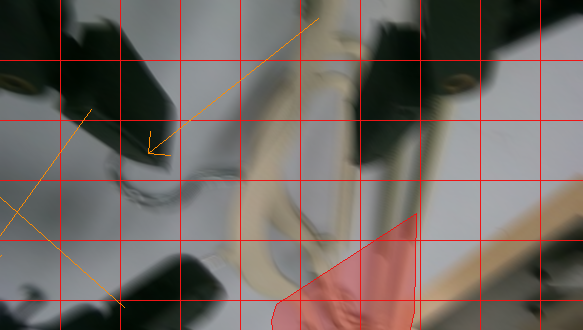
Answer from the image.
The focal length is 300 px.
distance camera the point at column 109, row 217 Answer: 7.8 inches
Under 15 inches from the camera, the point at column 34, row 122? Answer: Yes
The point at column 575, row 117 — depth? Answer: 8.3 inches
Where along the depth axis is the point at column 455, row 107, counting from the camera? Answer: 7.6 inches
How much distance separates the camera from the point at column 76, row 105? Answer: 2.6 inches
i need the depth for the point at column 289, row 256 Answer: 9.6 inches
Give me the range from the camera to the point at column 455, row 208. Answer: 9.5 inches
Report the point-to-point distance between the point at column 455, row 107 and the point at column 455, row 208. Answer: 3.6 inches
